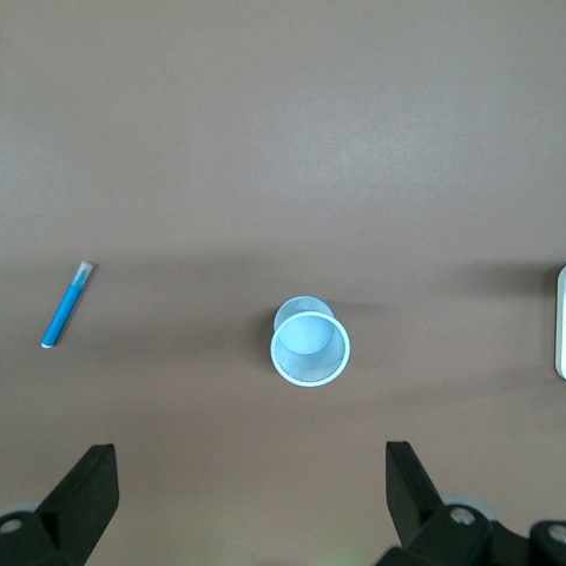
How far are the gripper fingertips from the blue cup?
approx 17.7 inches
